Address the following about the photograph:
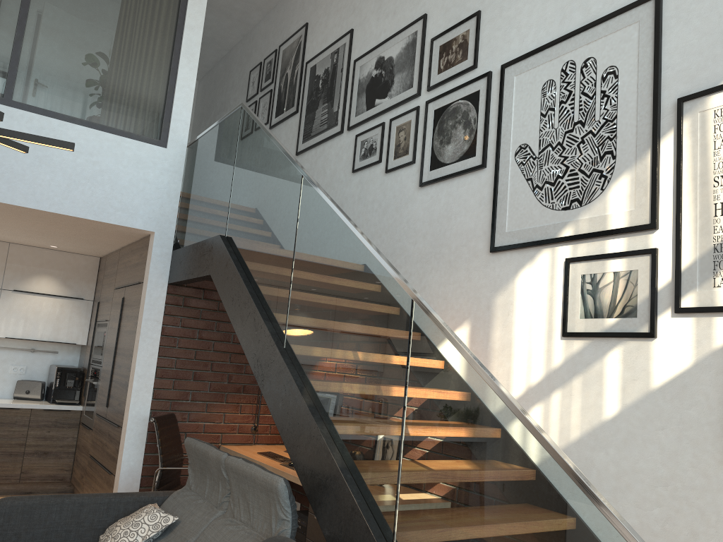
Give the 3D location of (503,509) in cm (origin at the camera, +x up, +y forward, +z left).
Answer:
(-72, 188, -42)

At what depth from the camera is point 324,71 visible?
19.6ft

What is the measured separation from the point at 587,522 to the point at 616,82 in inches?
91.6

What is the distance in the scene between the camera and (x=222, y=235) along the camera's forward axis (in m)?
4.21

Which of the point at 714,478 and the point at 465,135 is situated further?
the point at 465,135

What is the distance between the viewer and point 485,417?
6.54 ft

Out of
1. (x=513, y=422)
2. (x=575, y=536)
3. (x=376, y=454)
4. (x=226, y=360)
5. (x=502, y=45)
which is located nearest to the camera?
(x=575, y=536)

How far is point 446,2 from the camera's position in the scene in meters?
4.52

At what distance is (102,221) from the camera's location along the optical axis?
4.79 meters

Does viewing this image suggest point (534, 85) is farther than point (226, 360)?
No

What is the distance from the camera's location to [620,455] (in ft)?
9.32

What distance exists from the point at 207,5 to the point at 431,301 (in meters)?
5.33

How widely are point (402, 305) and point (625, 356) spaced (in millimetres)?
1178

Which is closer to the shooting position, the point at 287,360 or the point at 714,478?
the point at 714,478

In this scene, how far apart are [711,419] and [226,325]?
12.3ft

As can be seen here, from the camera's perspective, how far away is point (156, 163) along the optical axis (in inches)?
199

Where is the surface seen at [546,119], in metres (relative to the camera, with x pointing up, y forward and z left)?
(0.85, 3.51, -1.04)

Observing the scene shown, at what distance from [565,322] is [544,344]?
0.19 m

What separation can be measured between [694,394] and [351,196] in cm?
319

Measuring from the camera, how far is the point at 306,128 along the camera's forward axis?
610 centimetres

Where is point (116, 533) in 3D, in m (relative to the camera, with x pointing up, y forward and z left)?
(-1.35, 3.22, 1.26)

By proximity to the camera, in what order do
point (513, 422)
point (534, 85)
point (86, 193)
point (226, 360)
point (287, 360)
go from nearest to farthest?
point (513, 422) → point (287, 360) → point (534, 85) → point (86, 193) → point (226, 360)

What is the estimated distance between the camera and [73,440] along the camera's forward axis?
620 cm
